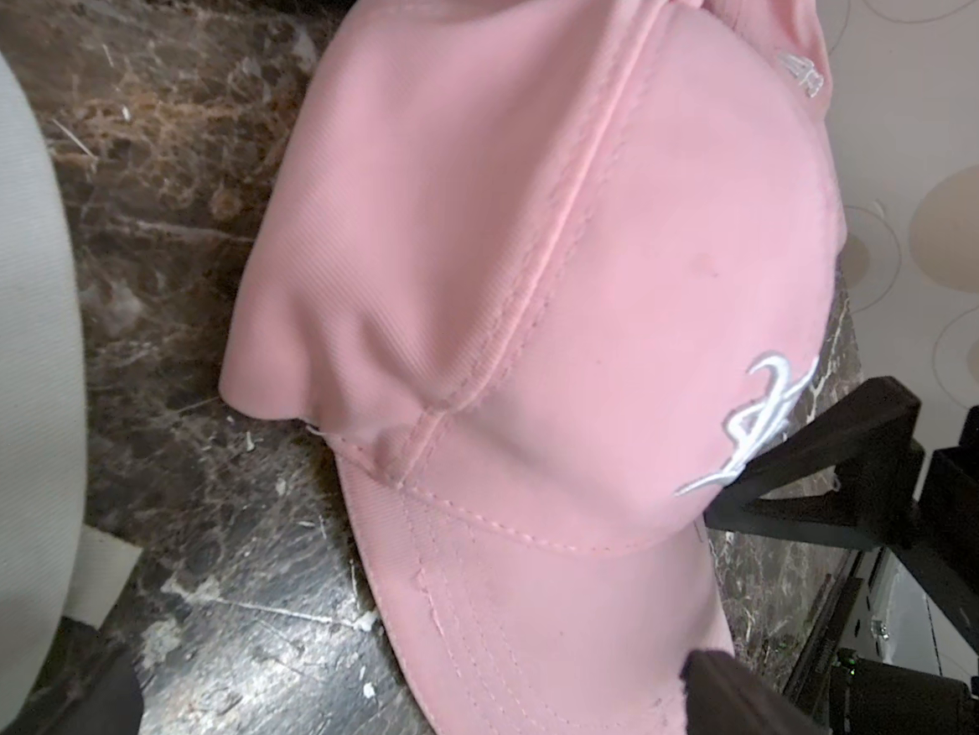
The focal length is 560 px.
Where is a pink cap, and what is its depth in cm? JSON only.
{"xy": [539, 284], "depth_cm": 10.8}
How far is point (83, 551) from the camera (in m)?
0.112
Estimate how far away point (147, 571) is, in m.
0.123
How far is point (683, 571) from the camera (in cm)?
18.7
